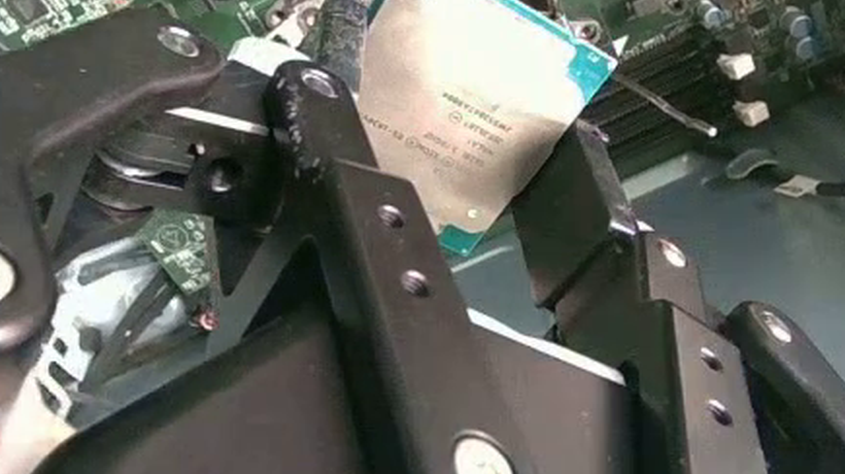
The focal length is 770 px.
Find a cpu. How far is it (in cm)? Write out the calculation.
Location: (488, 96)
Opposite edges: (365, 29), (542, 162)
Apparent size = √((542 − 365)² + (162 − 29)²) = 221 px
Real size ≈ 4.1 cm
Distance = focal length × real size ÷ apparent size = 770 × 4.1 ÷ 221 = 14.3 cm
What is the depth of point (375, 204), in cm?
8.7
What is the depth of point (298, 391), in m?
0.068
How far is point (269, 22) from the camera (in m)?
0.270
